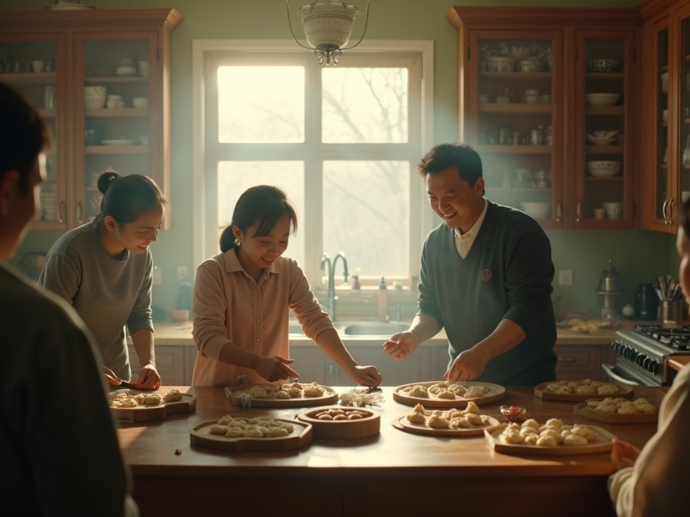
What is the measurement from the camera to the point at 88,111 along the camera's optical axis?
4.69m

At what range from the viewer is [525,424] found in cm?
225

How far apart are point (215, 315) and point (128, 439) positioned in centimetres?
70

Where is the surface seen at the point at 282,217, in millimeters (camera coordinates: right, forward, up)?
(-203, 2812, 133)

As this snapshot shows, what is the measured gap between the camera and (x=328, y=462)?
6.75ft

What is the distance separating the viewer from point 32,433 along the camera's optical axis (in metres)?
1.13

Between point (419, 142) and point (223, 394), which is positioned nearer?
point (223, 394)

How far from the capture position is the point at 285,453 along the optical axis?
2130 mm

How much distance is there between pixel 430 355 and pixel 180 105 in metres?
2.02

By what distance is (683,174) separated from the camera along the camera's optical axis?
4283 mm

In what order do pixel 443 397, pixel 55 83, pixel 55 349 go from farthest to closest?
pixel 55 83
pixel 443 397
pixel 55 349

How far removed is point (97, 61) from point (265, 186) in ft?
7.85

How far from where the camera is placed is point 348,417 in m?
2.33

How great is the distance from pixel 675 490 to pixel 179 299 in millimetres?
3719

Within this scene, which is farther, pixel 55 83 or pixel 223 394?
pixel 55 83

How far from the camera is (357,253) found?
518cm

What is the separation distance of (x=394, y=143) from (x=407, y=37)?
0.61 meters

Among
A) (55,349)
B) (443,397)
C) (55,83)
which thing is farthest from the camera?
(55,83)

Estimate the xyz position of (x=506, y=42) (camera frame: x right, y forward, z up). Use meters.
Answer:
(0.88, 4.74, 1.19)

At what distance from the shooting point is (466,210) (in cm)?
305

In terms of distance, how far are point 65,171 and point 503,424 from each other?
10.5 feet

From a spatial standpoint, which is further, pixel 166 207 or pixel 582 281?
pixel 582 281

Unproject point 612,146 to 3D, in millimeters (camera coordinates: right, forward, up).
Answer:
(1463, 4766, 617)
